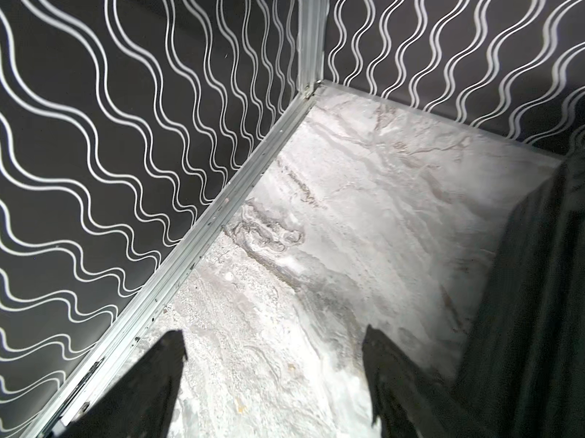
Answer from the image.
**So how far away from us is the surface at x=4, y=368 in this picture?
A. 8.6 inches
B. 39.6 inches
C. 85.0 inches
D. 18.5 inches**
A

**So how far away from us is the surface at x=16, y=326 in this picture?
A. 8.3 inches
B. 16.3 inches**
A

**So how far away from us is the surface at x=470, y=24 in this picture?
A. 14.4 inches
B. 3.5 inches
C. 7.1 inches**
A

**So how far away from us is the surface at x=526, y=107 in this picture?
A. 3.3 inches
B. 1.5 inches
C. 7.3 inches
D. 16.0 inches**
D

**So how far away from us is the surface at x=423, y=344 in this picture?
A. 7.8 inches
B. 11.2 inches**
B

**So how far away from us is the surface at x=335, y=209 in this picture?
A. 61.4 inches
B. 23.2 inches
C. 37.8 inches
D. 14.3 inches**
D

